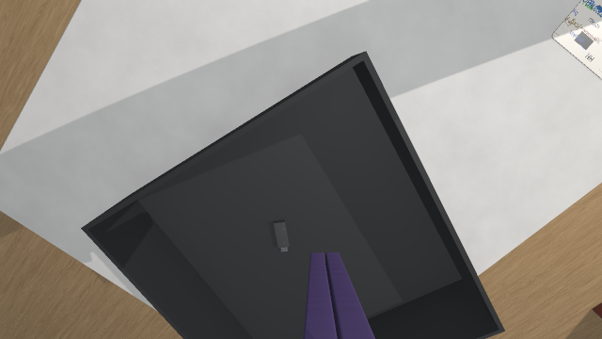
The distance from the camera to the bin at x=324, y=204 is 34.0cm.
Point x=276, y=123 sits 31.2cm from the camera.
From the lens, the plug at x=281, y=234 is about 34.7cm away.
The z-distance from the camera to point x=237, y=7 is 28.0cm.
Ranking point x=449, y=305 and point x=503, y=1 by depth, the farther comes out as point x=449, y=305.
